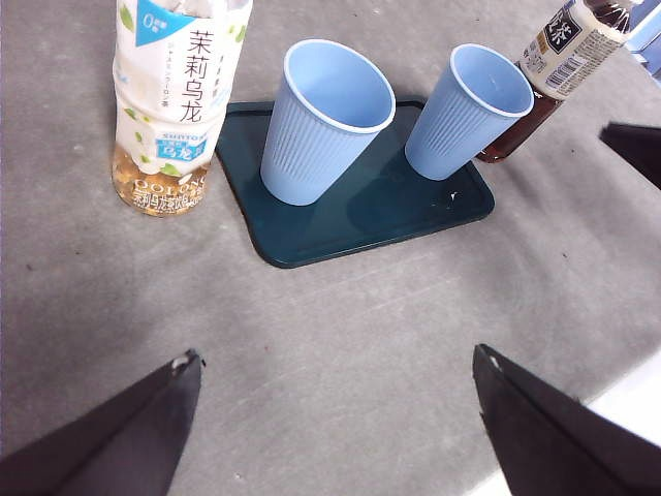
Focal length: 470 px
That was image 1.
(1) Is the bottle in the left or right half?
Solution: Right
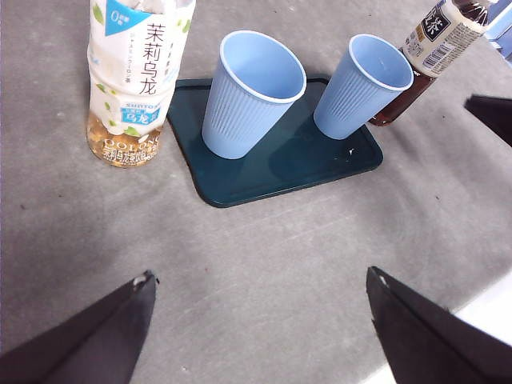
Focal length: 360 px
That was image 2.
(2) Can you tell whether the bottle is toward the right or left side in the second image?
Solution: Right
